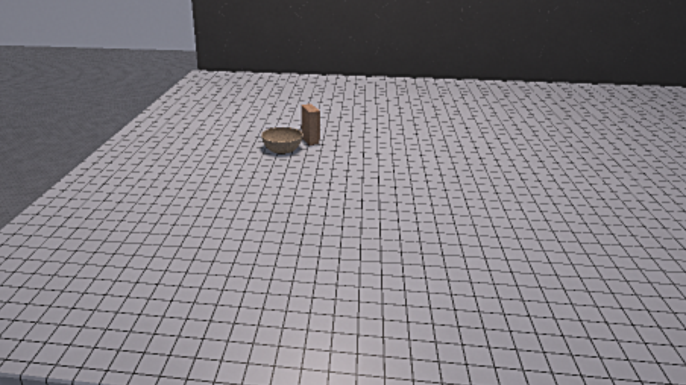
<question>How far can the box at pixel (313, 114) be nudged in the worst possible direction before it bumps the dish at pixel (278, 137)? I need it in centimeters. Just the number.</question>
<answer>1.1</answer>
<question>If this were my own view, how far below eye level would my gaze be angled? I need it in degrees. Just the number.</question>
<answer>28</answer>
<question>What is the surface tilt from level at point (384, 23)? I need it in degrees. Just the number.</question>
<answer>90</answer>
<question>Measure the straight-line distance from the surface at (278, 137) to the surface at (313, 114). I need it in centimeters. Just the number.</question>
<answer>7.1</answer>
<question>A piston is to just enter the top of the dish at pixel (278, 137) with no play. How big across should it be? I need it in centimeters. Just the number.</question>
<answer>6.1</answer>
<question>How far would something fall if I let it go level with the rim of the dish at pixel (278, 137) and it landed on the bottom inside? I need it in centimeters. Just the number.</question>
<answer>2.1</answer>
